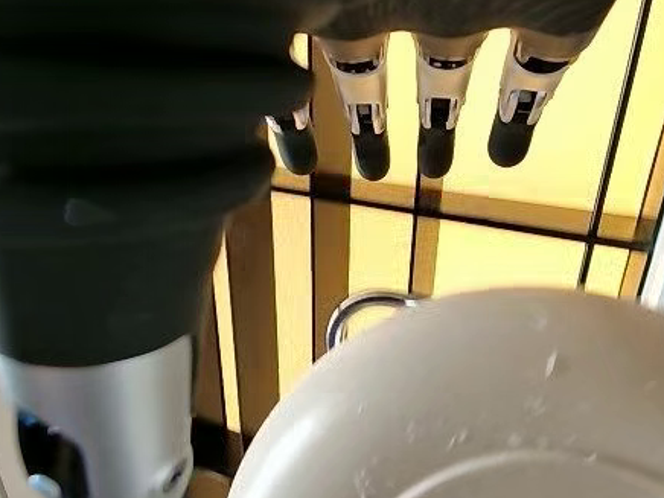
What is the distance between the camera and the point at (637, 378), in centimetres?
That's 10.0 centimetres.

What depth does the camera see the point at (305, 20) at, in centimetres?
Roughly 6.4 centimetres.

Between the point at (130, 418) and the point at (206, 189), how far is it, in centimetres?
That's roughly 3.8 centimetres.

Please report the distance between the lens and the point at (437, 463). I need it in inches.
4.1 inches from the camera.

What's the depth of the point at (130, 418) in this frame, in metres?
That's 0.073 metres.

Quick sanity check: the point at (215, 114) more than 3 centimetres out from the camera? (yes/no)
yes

